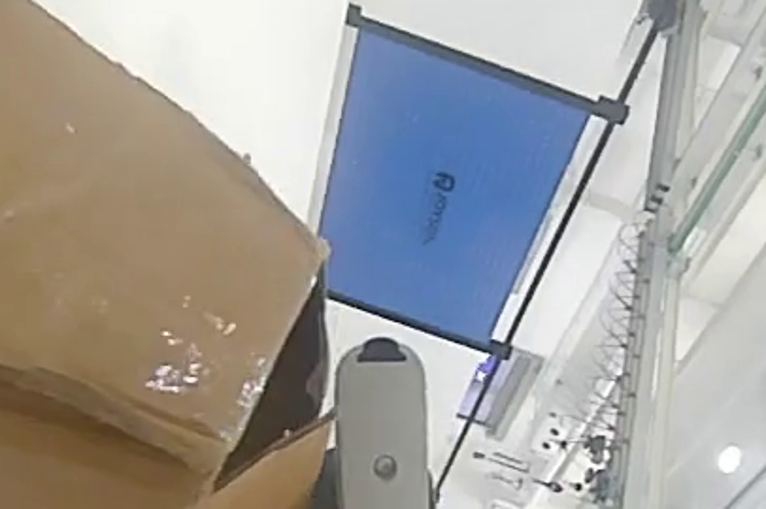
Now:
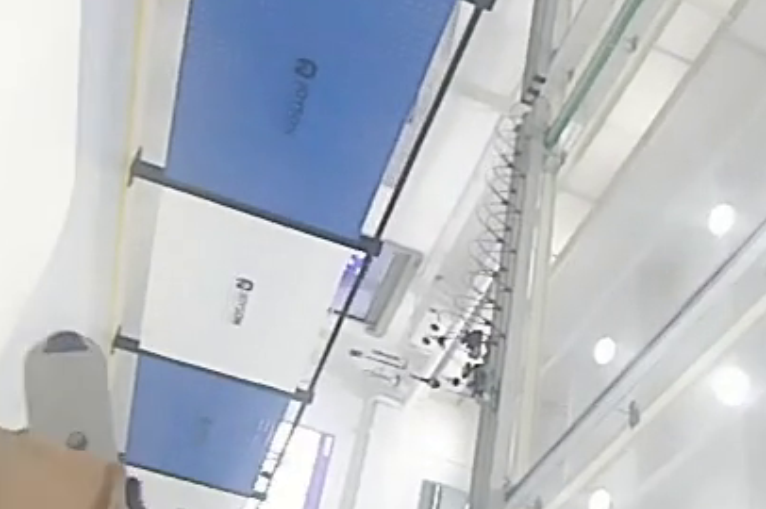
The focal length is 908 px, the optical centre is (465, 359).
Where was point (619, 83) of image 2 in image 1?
[744, 190]
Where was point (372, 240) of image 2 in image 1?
[502, 345]
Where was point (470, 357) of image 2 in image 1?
[592, 461]
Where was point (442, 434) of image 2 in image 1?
out of view
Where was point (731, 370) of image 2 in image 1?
out of view
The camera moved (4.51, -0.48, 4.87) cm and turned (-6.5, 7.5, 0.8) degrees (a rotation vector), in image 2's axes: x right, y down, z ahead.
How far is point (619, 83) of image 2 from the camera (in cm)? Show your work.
Match in image 1: (744, 190)
Lens distortion: small
With the camera's turn undone = (744, 190) rotated by (6.5, -7.5, -0.8) degrees = (621, 84)
Parallax in x = 621 - 619 = 2 px, too small to triangulate
Depth by eye ≈ 622.0 cm
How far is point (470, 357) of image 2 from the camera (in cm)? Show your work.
Match in image 1: (592, 461)
Lens distortion: small
With the camera's turn undone = (592, 461) rotated by (6.5, -7.5, -0.8) degrees = (472, 356)
Parallax in x = 472 - 470 = 2 px, too small to triangulate
Depth by eye ≈ 707.3 cm
